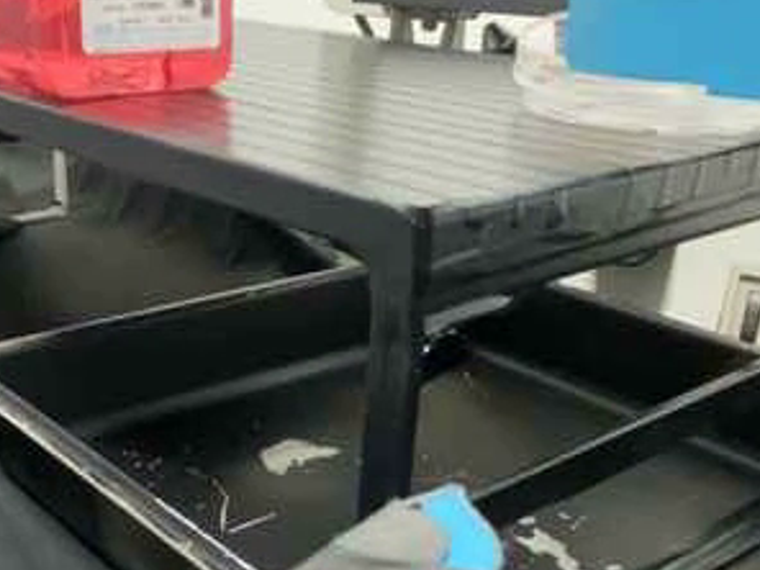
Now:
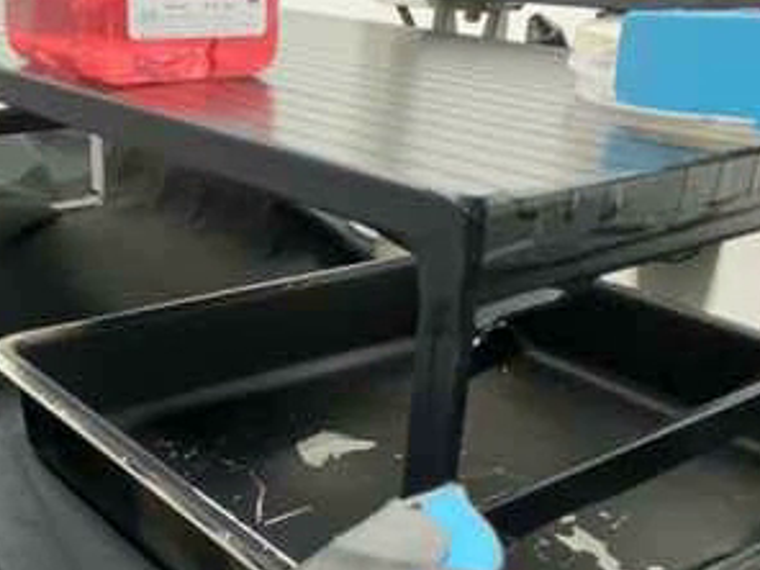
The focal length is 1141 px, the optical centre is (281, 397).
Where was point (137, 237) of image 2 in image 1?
[99, 249]
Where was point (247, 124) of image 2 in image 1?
[204, 137]
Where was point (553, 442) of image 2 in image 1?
[511, 445]
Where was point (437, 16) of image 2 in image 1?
[395, 26]
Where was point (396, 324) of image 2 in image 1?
[355, 332]
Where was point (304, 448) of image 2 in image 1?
[267, 455]
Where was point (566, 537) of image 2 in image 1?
[525, 539]
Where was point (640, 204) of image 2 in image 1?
[585, 211]
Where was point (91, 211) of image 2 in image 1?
[53, 223]
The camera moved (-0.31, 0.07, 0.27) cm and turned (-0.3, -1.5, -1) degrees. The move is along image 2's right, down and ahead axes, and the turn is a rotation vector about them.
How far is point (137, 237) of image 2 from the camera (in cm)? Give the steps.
In image 1: (99, 249)
Lens distortion: small
With the camera's turn undone = (99, 249) rotated by (0.3, 1.5, 1) degrees = (132, 241)
Disparity in x = 132 - 137 = -5 px, too small to triangulate
Depth by eye: about 71.8 cm
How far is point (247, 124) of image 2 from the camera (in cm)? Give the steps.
In image 1: (204, 137)
Lens distortion: small
With the camera's turn undone = (204, 137) rotated by (0.3, 1.5, 1) degrees = (238, 130)
Disparity in x = 238 - 247 = -9 px, too small to triangulate
Depth by eye: about 30.2 cm
